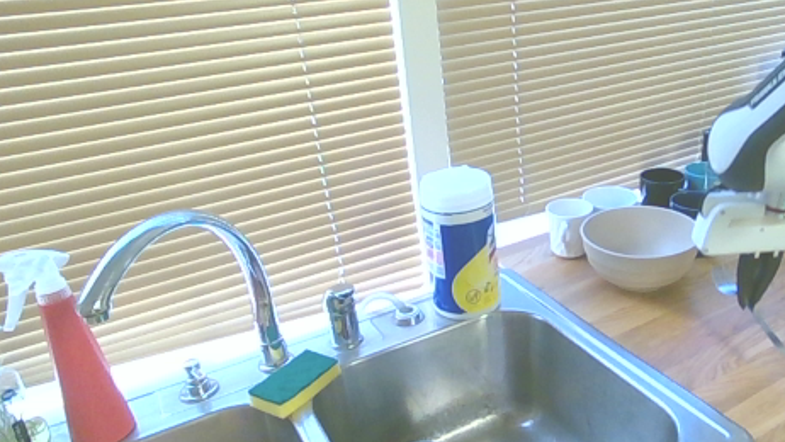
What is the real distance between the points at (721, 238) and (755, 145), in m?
0.216
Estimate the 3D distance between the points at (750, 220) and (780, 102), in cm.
26.0
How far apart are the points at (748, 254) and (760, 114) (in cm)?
28.4
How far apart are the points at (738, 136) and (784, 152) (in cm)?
4.7
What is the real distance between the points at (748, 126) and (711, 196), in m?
0.180
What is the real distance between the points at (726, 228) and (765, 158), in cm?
18.5
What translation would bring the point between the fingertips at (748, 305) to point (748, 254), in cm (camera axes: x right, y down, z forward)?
-2.1, -7.4, -5.7
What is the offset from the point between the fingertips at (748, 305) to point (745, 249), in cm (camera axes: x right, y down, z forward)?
-3.2, -8.1, -7.2
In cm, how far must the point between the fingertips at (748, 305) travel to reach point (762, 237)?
12.4
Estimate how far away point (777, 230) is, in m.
0.850
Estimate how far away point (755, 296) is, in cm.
90.8
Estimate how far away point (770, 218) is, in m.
0.842
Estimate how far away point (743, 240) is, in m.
0.849
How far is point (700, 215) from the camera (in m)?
0.838
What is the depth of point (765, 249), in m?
0.862
